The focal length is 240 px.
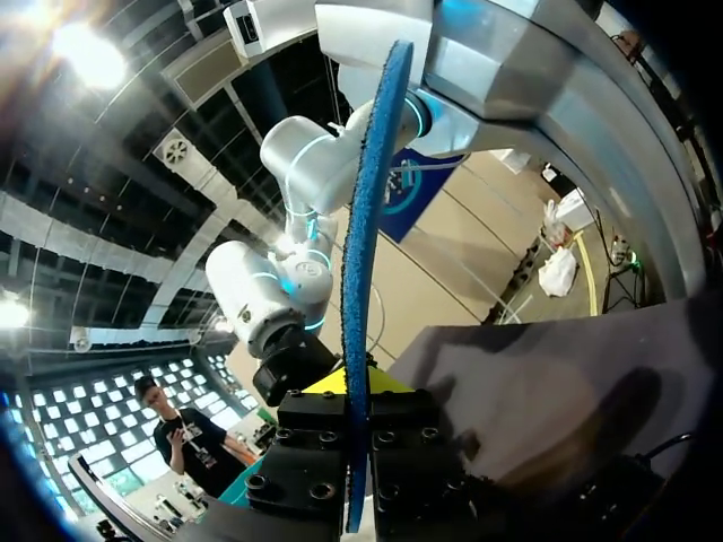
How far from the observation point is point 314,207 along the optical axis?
379mm

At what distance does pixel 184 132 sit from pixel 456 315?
521.2 cm

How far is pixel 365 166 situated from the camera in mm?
62

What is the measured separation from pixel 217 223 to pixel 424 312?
5.053m

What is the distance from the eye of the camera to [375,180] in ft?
0.205

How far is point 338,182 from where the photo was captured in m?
0.356

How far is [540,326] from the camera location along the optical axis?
28.3cm

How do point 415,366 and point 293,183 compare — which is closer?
point 293,183

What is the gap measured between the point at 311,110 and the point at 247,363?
526.0cm

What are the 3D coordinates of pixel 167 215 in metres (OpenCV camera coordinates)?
(-4.030, -1.301, 3.701)

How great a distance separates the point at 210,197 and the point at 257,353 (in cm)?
543.2

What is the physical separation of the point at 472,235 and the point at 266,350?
2.313 meters

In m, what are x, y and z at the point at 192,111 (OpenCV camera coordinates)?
(-3.021, -3.005, 2.720)

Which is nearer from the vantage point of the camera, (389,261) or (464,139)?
(464,139)

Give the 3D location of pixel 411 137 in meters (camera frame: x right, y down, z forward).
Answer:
(0.106, -0.283, 0.416)

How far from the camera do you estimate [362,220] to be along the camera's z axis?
0.217ft

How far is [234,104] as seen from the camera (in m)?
3.246

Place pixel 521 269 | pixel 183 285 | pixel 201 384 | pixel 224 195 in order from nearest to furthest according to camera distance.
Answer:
pixel 521 269 < pixel 224 195 < pixel 183 285 < pixel 201 384

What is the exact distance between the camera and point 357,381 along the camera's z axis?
0.080 meters

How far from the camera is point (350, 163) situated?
1.141 ft

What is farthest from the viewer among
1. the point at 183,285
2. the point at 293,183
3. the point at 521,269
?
the point at 183,285

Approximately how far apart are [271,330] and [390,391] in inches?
8.62

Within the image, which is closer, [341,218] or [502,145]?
[502,145]
